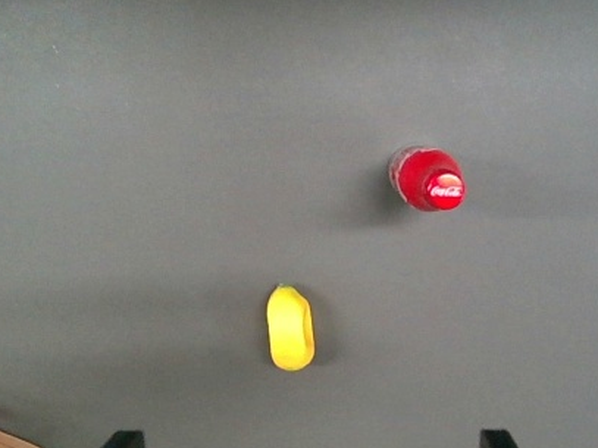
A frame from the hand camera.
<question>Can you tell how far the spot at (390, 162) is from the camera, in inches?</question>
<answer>The distance between the lens and the spot at (390, 162) is 22.4 inches.</answer>
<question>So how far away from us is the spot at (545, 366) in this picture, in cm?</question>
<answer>The z-distance from the camera to the spot at (545, 366) is 60.8 centimetres.</answer>
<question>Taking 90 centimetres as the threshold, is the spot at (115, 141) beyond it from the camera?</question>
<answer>no</answer>
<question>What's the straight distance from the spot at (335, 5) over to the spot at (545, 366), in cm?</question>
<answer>The 3D distance between the spot at (335, 5) and the spot at (545, 366) comes to 43.0 centimetres.</answer>
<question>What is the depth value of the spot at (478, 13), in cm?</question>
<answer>In this image, the depth of the spot at (478, 13) is roughly 54.5 centimetres.</answer>
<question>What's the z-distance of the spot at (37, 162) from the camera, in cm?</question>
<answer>From where the picture was taken, the spot at (37, 162) is about 58.7 centimetres away.</answer>
